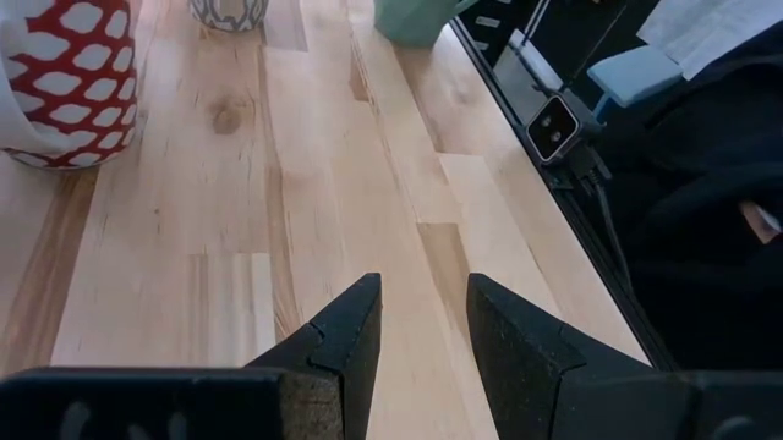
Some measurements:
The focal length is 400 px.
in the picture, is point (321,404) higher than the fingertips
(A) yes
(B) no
(B) no
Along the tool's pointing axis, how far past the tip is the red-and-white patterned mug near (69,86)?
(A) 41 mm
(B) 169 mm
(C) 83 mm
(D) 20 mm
(C) 83 mm
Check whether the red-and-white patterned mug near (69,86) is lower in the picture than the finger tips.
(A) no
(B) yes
(A) no
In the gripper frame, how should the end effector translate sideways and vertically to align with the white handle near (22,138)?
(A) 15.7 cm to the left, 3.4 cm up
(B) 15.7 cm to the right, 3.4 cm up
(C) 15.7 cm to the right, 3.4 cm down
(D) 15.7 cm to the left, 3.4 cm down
(A) 15.7 cm to the left, 3.4 cm up
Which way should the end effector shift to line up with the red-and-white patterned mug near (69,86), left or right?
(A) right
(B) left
(B) left
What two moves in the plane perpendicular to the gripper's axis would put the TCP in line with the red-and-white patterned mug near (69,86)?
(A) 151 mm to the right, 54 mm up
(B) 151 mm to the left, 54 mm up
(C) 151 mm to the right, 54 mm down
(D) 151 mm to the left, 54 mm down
(B) 151 mm to the left, 54 mm up
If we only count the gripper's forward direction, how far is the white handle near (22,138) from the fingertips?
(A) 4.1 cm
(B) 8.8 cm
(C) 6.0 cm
(C) 6.0 cm
